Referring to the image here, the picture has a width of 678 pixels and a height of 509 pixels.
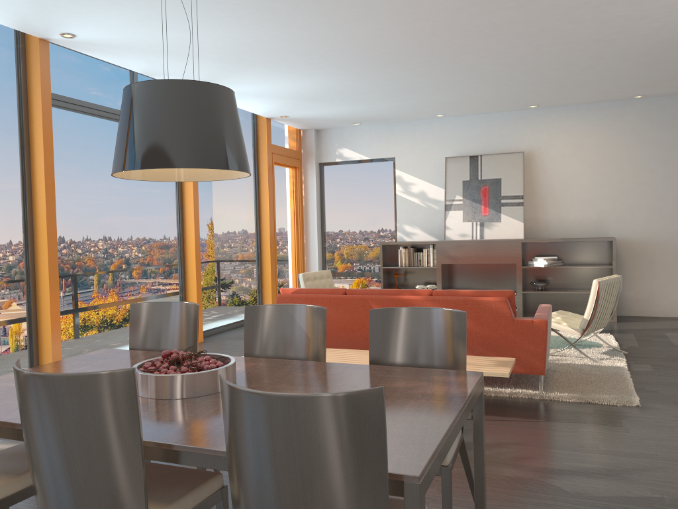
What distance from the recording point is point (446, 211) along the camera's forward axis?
927 centimetres

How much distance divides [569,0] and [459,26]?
3.10ft

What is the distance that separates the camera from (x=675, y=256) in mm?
8373

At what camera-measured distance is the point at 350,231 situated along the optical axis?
1027cm

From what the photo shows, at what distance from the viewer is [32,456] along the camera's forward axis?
1789 millimetres

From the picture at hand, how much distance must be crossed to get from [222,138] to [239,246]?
647cm

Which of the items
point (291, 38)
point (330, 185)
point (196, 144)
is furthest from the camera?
point (330, 185)

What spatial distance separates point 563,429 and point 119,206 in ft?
16.1

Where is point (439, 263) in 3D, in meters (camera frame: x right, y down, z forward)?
(1.53, 0.21, 8.95)

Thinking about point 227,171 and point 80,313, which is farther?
point 80,313

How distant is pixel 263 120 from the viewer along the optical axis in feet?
29.9

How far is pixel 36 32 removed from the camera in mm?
5099

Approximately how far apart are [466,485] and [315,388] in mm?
1227

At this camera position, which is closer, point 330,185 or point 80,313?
point 80,313

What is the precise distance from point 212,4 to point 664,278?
723cm

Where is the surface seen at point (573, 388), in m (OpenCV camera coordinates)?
(1.89, 1.12, 4.74)

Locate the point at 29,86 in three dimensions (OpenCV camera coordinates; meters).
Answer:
(-2.79, -1.47, 5.29)

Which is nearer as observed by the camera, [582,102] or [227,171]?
[227,171]

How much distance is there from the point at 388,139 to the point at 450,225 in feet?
6.05

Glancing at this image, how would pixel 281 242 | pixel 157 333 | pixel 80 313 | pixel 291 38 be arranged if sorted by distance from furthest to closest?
1. pixel 281 242
2. pixel 80 313
3. pixel 291 38
4. pixel 157 333

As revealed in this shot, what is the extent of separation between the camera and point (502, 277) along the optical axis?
8622 millimetres

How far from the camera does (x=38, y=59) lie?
524 cm

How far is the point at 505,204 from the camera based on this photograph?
8942mm
